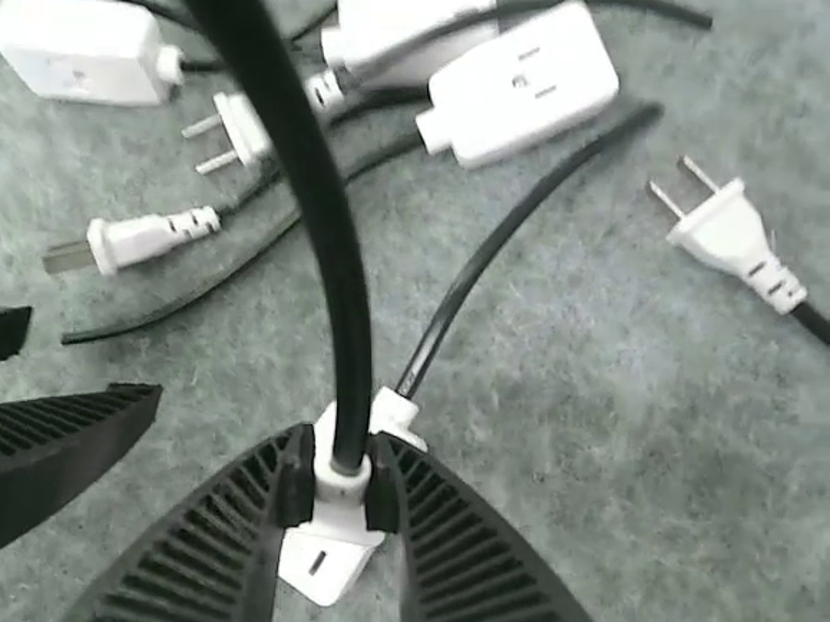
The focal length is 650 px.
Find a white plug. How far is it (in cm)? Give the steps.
Location: (92, 50)
Endpoints: (0, 52), (179, 52)
Span in pixels = 179 − 0 = 179 px
Physical span ≈ 5.6 cm
Depth = focal length × physical span ÷ span in pixels = 650 × 5.6 ÷ 179 = 20.3 cm
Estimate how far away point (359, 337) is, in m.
0.105
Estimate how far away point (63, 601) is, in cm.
18.7
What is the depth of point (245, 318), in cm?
21.1
